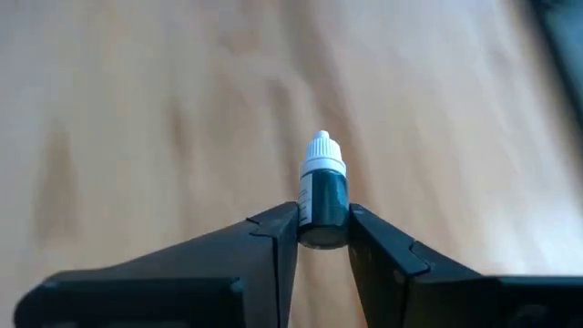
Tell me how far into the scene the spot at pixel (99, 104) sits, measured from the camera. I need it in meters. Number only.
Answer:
0.264
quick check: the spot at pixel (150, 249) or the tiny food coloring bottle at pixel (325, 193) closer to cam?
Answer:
tiny food coloring bottle at pixel (325, 193)
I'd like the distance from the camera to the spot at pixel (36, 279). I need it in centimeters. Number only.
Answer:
22.3
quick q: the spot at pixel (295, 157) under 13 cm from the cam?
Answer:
no
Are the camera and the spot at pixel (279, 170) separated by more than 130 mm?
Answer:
yes
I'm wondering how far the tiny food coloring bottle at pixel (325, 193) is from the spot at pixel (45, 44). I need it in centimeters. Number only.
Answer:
31.5
